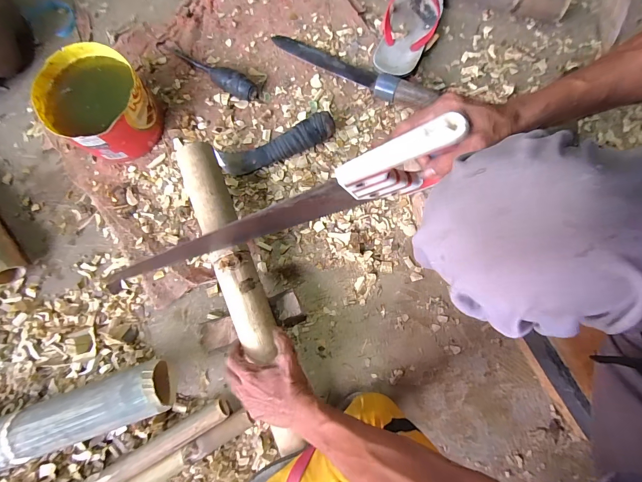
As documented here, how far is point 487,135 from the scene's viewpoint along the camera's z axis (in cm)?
28.6

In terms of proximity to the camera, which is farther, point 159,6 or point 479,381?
point 159,6

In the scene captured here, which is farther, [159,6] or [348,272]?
[159,6]

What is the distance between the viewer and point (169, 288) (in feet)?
1.69

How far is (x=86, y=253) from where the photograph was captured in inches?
20.86

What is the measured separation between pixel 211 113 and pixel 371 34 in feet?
1.04

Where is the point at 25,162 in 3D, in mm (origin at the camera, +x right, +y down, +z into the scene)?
(-511, -135, 558)

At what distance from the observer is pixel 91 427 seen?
0.40 meters

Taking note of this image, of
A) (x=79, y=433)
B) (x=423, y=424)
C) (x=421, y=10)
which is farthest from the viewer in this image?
(x=421, y=10)

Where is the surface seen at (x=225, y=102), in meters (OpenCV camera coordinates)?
(-0.168, -0.241, 0.564)

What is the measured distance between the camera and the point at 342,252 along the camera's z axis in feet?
1.73

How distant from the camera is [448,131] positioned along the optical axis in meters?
0.28

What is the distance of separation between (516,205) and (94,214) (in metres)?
0.61

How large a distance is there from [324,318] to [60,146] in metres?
0.54

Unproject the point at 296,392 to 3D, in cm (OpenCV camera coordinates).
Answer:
(-3.0, 18.2, 38.9)

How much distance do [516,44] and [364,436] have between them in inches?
26.31

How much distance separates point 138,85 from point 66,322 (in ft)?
1.25

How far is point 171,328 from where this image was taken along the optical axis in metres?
0.52

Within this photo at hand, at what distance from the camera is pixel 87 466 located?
0.46m

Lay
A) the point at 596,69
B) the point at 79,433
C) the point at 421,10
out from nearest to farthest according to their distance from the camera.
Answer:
1. the point at 596,69
2. the point at 79,433
3. the point at 421,10

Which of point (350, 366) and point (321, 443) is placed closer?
point (321, 443)

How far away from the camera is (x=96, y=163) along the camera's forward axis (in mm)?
546

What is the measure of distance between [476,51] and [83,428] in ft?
2.70
